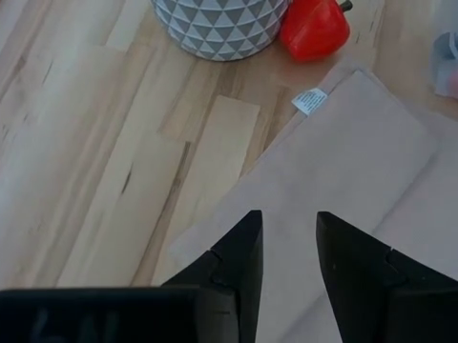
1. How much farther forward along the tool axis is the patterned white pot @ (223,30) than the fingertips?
Close to 17.8 centimeters.
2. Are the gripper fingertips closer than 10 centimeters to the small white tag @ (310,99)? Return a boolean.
false
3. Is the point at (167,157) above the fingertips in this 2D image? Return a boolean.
True.
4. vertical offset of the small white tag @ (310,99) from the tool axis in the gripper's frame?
The gripper should go 2.4 centimeters up.
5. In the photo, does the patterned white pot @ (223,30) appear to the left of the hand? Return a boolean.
true
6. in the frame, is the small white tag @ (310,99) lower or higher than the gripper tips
The small white tag @ (310,99) is higher in the frame.
